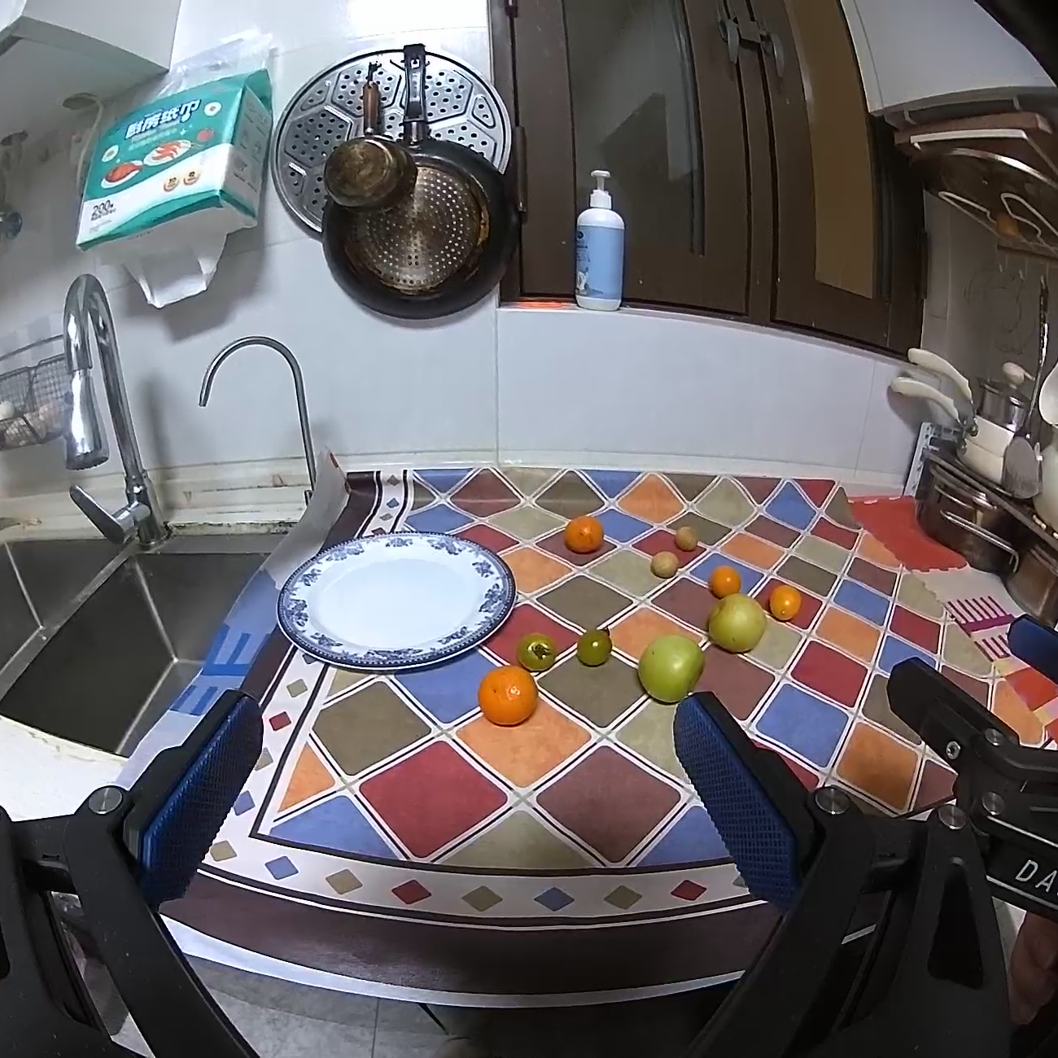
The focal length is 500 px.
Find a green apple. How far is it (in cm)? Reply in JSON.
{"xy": [670, 666], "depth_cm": 32.4}
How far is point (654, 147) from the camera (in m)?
0.49
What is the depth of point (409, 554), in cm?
52.7
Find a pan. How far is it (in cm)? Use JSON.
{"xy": [426, 255], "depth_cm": 48.6}
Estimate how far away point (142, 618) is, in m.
0.60
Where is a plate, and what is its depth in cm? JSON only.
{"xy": [390, 601], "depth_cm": 46.1}
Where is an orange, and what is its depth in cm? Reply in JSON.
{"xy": [507, 692], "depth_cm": 32.0}
